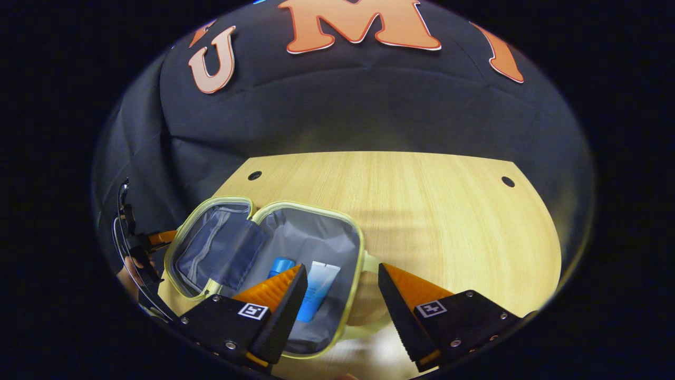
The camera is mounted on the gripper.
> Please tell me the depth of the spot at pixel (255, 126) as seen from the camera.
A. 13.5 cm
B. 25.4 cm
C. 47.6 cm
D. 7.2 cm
C. 47.6 cm
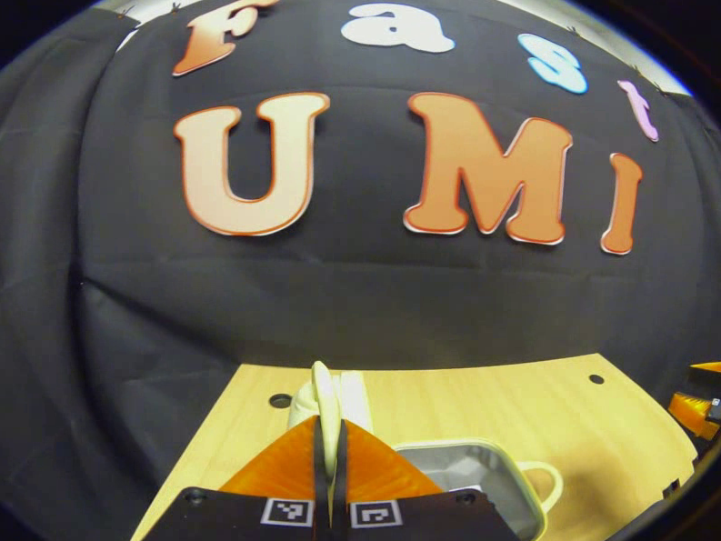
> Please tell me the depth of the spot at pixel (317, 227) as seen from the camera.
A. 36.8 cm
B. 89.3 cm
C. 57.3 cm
C. 57.3 cm
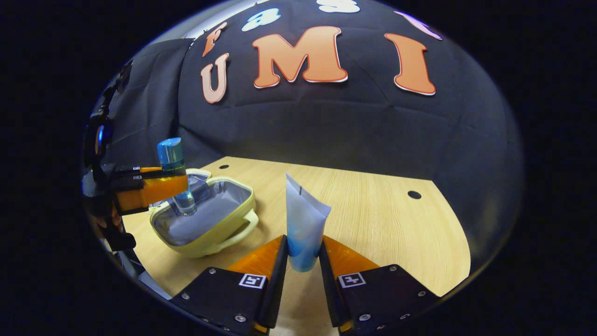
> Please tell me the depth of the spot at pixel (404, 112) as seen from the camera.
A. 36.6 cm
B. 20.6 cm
A. 36.6 cm
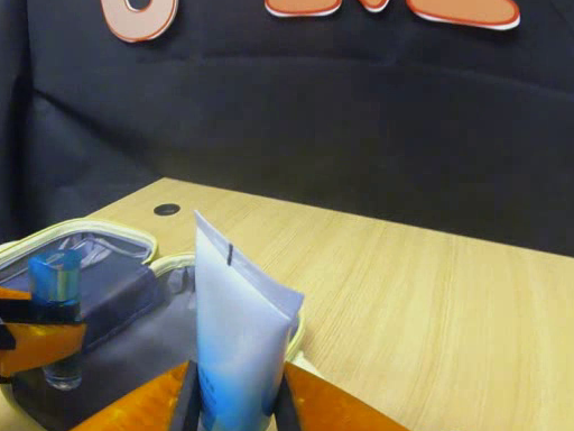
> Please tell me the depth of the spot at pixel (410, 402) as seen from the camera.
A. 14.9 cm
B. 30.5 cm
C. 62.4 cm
B. 30.5 cm
